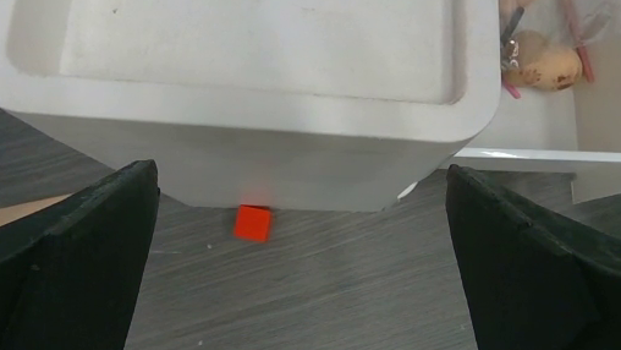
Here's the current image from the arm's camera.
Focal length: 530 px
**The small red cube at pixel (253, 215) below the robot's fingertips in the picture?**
Yes

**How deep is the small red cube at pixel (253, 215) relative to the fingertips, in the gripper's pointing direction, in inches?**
4.7 inches

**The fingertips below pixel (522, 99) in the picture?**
Yes

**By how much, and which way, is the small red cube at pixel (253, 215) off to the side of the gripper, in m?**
Left by 0.041 meters

